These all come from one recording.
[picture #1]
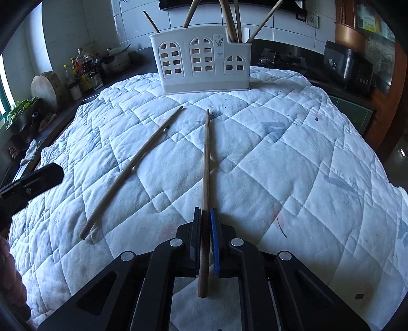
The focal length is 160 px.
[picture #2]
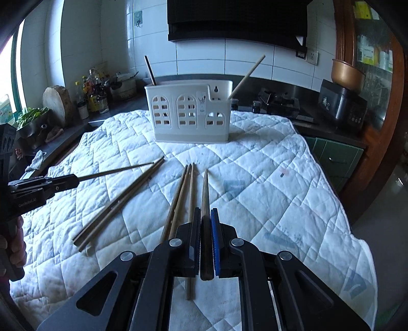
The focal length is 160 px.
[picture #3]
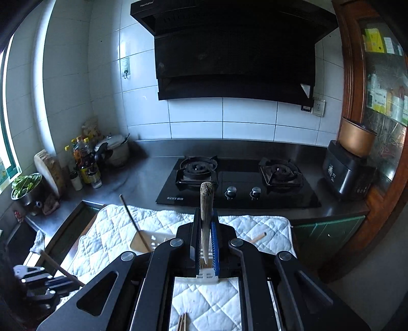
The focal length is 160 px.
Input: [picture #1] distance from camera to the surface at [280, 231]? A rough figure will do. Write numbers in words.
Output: Eleven centimetres.
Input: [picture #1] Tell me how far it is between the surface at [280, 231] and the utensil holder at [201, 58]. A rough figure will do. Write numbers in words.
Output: Thirty centimetres.
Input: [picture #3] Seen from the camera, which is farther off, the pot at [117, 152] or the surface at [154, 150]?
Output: The surface at [154, 150].
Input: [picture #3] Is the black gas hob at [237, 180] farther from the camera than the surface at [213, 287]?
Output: Yes.
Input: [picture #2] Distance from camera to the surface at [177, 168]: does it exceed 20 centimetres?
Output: Yes.
